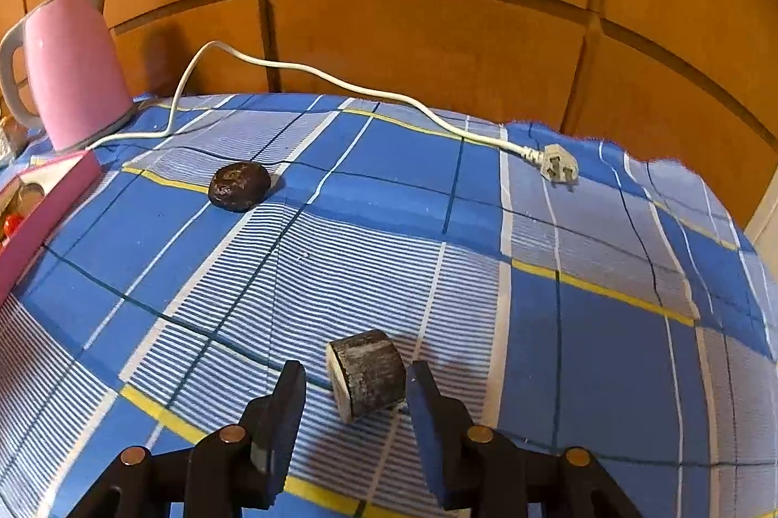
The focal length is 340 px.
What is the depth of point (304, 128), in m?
0.302
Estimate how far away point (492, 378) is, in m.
0.144
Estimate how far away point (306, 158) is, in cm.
26.4
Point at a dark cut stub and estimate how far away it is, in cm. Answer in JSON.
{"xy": [368, 382], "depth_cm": 11.9}
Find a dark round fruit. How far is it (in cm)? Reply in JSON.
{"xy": [240, 185], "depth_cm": 21.4}
